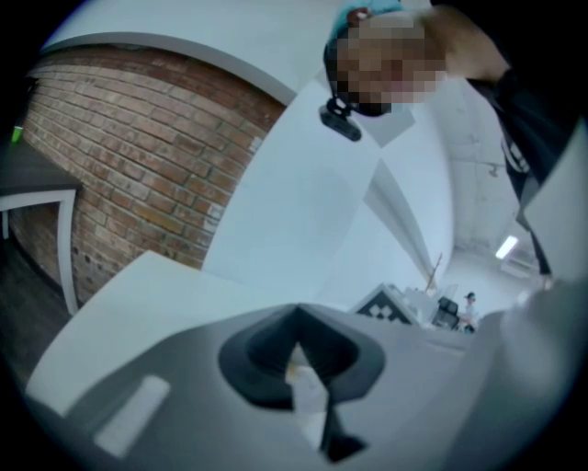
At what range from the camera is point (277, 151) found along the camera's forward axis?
345mm

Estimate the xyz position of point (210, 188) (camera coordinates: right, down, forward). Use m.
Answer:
(-0.310, -0.173, 0.452)

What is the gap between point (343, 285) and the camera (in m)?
0.876

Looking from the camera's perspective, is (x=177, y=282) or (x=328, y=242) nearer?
(x=177, y=282)

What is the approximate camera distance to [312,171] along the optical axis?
39.7cm

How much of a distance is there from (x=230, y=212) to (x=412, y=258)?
1924 mm

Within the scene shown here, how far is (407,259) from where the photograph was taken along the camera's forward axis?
1.287m

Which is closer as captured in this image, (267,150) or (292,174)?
(267,150)

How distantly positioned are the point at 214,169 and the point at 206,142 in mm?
113

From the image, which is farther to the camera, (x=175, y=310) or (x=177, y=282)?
(x=177, y=282)

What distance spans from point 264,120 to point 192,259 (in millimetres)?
632

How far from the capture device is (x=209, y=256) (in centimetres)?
33.4

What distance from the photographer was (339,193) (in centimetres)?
45.4

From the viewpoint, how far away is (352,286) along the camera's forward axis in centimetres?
92.8

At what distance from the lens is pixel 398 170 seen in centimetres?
63.0

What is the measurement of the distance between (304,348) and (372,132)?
699 millimetres

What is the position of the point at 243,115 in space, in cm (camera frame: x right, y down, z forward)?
(-20.1, -47.1, 42.6)
